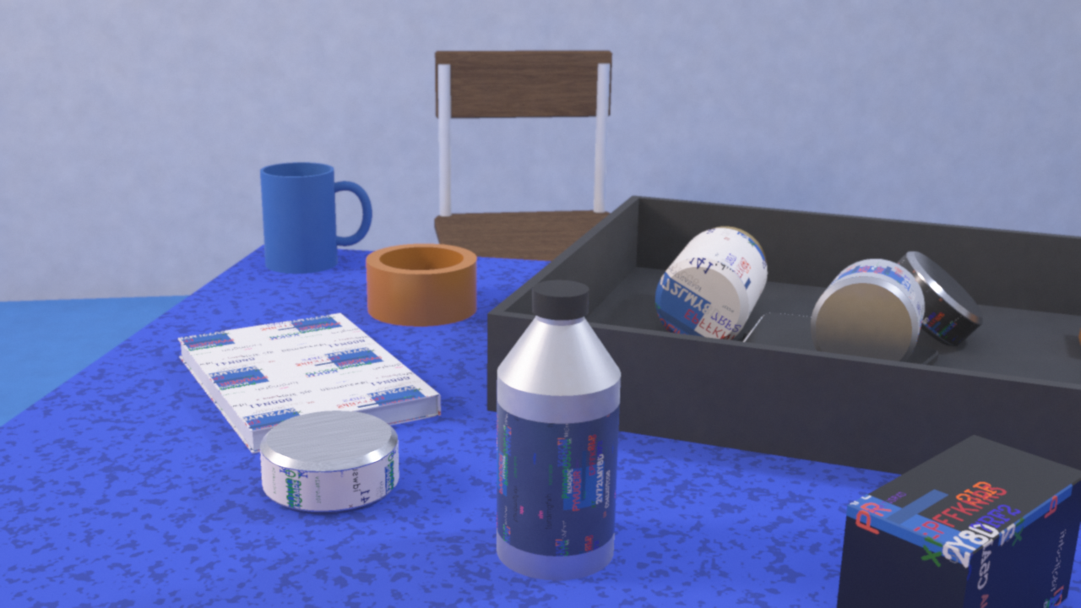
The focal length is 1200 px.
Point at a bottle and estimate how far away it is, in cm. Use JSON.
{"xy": [557, 442], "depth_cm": 63.2}
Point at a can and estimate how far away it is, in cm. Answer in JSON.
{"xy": [329, 462], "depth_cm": 71.4}
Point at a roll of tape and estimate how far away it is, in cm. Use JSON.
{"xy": [421, 287], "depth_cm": 103.9}
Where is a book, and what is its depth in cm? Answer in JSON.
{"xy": [303, 375], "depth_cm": 89.4}
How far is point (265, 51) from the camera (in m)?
3.568
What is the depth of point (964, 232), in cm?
110.9
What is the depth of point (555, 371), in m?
0.627
